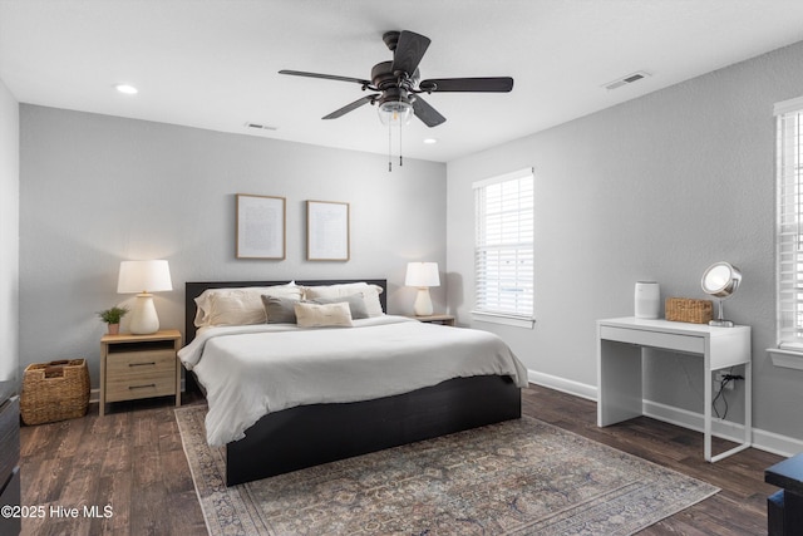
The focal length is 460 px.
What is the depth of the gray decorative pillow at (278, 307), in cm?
409.4
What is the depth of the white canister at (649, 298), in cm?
345.5
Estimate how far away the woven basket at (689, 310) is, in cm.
320.3
